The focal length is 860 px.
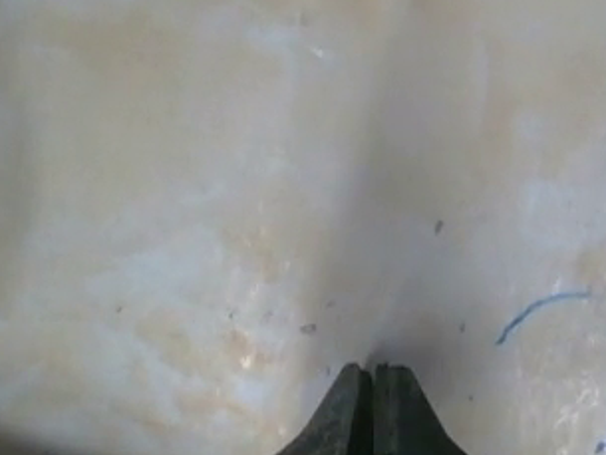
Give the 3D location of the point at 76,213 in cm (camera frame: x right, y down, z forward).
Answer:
(-3.9, -0.2, 15.4)

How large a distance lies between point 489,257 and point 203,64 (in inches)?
2.30

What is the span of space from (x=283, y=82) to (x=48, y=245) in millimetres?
50

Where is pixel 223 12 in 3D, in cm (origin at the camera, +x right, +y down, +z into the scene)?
(-1.3, -3.5, 14.6)

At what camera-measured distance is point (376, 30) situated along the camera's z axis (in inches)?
5.65

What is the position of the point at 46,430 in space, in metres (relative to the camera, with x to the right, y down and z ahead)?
(-0.046, 0.037, 0.161)

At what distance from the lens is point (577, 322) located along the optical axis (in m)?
0.145

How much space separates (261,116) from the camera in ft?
0.485

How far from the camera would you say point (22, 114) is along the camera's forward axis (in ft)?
0.503

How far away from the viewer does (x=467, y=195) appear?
0.476 ft

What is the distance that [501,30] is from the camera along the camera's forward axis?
0.141 m

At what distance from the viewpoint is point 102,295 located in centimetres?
15.6

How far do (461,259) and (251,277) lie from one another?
3.7 cm

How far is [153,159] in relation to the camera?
0.497ft

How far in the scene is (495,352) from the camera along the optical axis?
0.485 ft

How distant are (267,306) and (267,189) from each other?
0.021 meters

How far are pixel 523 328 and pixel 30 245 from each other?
87mm

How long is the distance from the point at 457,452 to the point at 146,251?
0.074 m
